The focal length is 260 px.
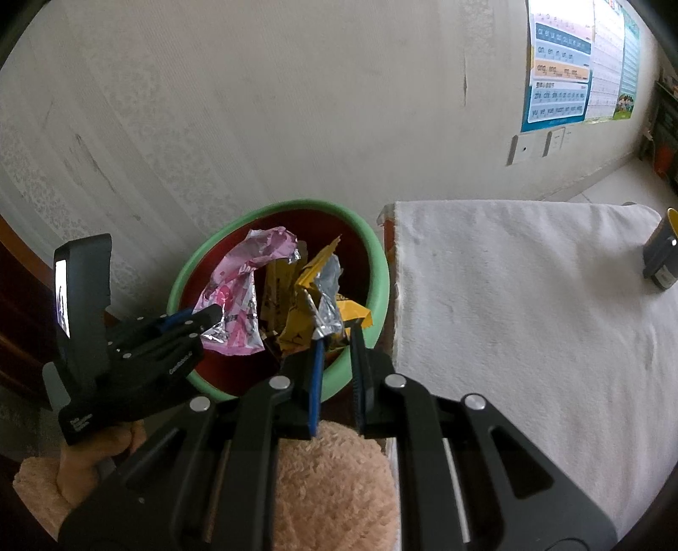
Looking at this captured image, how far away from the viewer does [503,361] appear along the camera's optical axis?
179 millimetres

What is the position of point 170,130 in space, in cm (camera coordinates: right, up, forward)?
(-21.6, 17.6, 25.3)

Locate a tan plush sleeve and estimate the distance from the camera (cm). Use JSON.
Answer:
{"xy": [331, 488], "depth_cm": 9.8}

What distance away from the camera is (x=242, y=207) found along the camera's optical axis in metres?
0.387

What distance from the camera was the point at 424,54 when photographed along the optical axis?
273 millimetres

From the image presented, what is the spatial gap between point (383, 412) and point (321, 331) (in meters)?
0.049

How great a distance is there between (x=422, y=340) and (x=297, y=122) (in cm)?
30.8

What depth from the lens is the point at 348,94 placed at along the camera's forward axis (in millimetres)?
303

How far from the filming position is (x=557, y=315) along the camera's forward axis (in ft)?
0.599

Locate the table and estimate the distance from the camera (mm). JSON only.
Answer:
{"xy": [530, 305], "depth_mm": 197}

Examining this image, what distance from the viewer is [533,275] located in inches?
8.31

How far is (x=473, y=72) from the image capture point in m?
0.305

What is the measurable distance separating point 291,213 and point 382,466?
27.3 centimetres

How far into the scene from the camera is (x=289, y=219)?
31.1 centimetres

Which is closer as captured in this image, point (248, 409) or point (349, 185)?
point (248, 409)

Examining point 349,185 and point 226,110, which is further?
point 349,185

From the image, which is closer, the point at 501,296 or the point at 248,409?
the point at 248,409

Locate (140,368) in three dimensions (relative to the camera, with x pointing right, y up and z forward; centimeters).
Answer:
(-10.3, -5.3, 9.9)

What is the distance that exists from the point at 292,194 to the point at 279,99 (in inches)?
6.25
